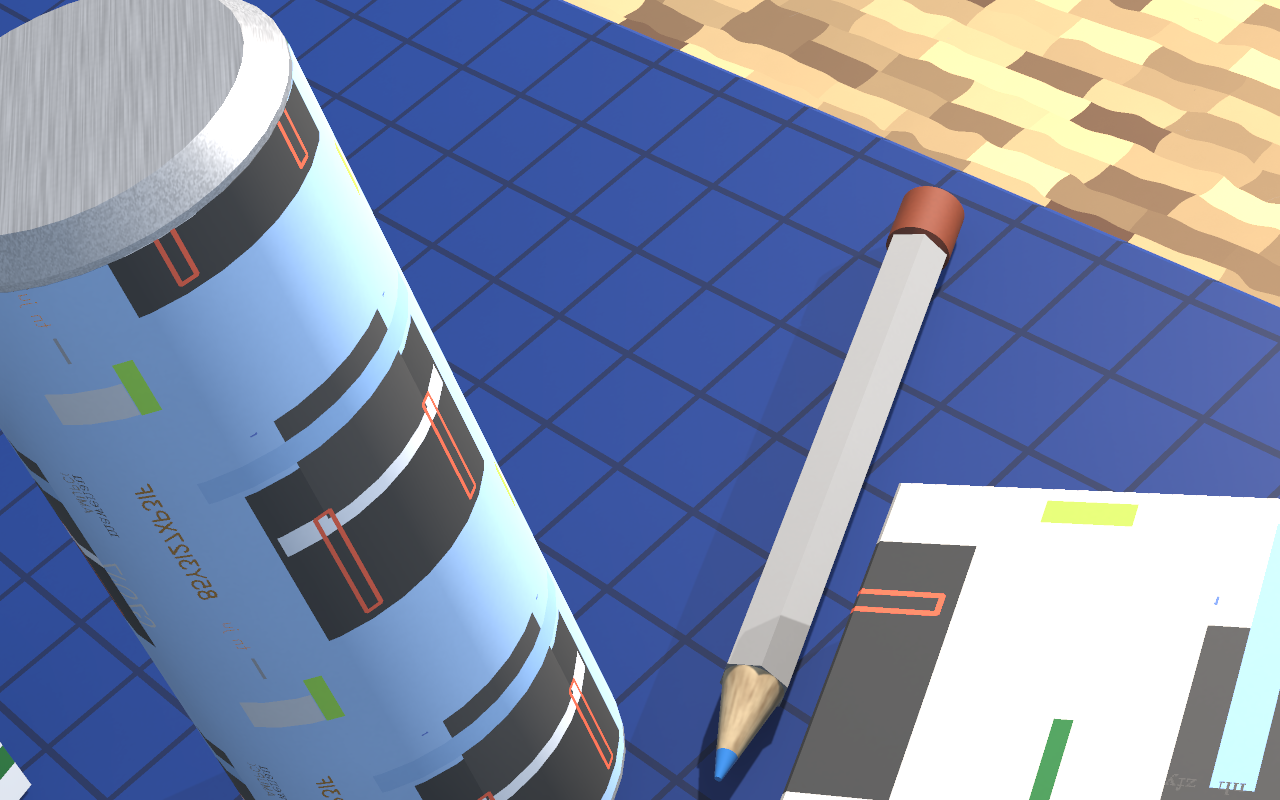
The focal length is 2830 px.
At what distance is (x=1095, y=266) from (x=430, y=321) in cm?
12.0

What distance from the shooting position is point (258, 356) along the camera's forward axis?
0.33 meters

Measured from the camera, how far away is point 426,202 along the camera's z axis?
0.53 meters

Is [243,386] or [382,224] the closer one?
[243,386]

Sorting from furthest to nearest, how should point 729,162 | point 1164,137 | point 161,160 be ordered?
point 1164,137
point 729,162
point 161,160

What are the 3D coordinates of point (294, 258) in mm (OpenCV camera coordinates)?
(-40, -16, 328)

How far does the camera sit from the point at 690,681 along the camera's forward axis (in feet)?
1.38

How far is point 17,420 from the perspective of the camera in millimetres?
336

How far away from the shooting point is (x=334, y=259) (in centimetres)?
33.4

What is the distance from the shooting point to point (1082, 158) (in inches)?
59.99

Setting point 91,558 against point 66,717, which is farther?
point 66,717

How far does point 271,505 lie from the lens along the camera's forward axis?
34.1 cm

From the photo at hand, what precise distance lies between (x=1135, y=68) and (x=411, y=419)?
1264mm

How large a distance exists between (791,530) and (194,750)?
10.1 centimetres

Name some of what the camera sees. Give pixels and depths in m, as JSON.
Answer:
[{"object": "pencil", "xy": [834, 470], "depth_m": 0.428}]

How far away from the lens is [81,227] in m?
0.31

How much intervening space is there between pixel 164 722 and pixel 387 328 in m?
0.13

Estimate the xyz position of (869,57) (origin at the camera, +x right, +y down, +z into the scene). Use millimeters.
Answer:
(134, -200, 1649)
